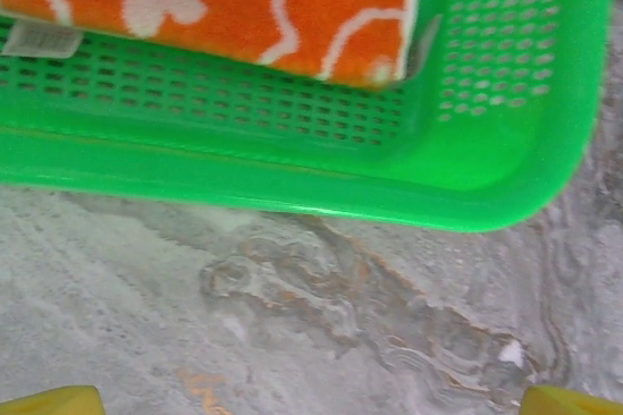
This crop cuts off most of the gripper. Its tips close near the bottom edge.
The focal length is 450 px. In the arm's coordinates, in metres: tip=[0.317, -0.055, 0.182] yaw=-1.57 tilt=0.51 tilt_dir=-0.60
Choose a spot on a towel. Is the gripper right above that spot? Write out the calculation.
Towel: pixel (219, 7)
Where the gripper would land: (220, 298)
Error right in the image ~ -0.005 m
Error up in the image ~ 0.144 m
Image right, in the arm's axes = (cos(yaw), sin(yaw)) = (cos(-1.57), sin(-1.57)) = (0.001, -1.000)
Image up, in the arm's axes = (-sin(yaw), cos(yaw)) = (1.000, 0.001)
Move = error right * image right + error up * image up = -0.005 * (0.001, -1.000) + 0.144 * (1.000, 0.001) = (0.144, 0.005) m
Goal = tip + move = (0.317, -0.055) + (0.144, 0.005) = (0.461, -0.050) m
Distance to move = sqrt(0.144**2 + 0.005**2) = 0.144 m
Lined up (within 0.02 m)? 0.144 >= 0.02, so no
